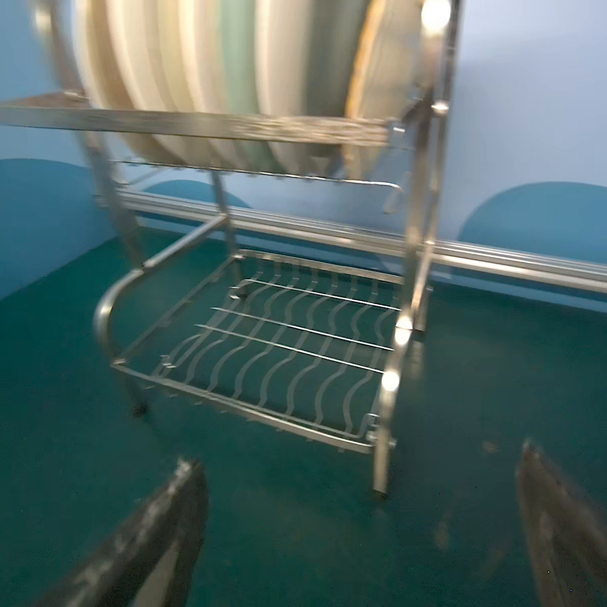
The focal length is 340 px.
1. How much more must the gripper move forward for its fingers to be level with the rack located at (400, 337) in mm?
188
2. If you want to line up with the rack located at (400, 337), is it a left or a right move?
right
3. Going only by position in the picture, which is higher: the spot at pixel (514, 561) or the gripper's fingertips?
the gripper's fingertips
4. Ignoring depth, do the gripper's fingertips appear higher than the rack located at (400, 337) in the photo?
no
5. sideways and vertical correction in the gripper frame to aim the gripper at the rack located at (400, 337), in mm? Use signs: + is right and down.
41, 85
